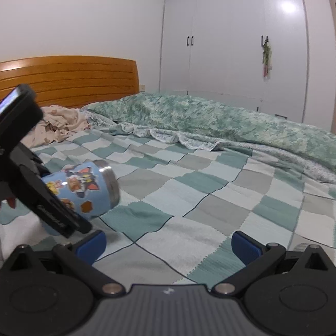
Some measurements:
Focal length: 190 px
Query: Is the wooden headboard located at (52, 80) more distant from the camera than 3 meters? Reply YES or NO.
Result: NO
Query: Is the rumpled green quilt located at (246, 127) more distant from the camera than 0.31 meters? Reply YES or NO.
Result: YES
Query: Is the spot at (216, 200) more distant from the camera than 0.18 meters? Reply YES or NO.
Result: YES
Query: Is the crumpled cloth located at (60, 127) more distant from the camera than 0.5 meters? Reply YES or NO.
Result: YES
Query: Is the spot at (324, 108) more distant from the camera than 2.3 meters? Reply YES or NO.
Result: NO
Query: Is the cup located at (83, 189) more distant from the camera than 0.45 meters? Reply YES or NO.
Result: NO
